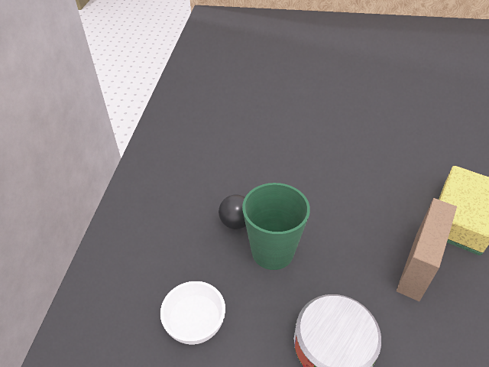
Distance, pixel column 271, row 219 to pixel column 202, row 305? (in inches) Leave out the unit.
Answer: 5.2
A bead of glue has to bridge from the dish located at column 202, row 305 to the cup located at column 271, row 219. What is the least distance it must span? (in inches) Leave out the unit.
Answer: 2.5
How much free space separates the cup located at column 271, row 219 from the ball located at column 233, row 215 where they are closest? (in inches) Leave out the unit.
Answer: 0.6
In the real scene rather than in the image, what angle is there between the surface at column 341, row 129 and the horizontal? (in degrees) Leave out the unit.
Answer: 0
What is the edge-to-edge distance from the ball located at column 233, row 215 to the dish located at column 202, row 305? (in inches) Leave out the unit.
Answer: 3.4
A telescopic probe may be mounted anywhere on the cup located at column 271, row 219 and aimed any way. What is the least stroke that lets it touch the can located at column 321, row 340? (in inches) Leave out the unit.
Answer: 2.4
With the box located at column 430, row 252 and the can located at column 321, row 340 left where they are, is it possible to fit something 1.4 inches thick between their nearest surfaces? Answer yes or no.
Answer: Yes.
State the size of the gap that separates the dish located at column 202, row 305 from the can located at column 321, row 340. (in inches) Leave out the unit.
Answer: 3.0
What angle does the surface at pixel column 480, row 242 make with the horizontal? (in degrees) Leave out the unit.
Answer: 90
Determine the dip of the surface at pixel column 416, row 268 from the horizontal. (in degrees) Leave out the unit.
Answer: 90
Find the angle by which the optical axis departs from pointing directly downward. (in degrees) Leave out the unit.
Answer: 44
